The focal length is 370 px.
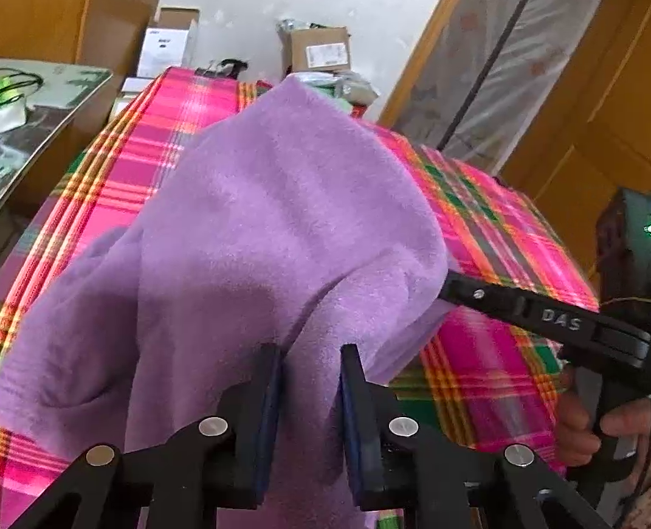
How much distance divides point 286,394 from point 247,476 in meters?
0.037

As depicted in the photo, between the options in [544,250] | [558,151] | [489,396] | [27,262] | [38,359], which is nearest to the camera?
[38,359]

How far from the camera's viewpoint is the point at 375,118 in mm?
1412

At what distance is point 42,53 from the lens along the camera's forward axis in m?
0.621

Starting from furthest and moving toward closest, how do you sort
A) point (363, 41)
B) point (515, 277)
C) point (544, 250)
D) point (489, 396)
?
point (363, 41), point (544, 250), point (515, 277), point (489, 396)

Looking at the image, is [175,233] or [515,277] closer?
[175,233]

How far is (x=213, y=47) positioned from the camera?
117.3cm

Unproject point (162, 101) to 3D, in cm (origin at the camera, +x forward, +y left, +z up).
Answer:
(40.5, 20.2, 20.2)

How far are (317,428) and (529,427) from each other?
25.8cm

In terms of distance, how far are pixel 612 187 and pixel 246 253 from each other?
59.52 inches

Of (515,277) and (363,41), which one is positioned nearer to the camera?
(515,277)

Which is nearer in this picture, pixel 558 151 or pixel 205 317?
pixel 205 317

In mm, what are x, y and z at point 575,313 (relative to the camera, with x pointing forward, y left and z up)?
(154, -123, -24)

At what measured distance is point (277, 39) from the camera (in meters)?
1.179

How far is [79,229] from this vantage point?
22.5 centimetres

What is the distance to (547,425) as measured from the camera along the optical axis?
269 millimetres

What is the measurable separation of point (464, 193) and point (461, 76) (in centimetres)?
131.7

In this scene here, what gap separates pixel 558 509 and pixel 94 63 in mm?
1146

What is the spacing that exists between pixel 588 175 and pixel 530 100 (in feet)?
2.008

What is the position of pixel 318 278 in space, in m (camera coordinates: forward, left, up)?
(0.134, 0.002, -0.005)

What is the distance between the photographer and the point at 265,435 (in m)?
0.077

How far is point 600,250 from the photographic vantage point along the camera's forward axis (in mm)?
228

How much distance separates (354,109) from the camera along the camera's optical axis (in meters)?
1.132
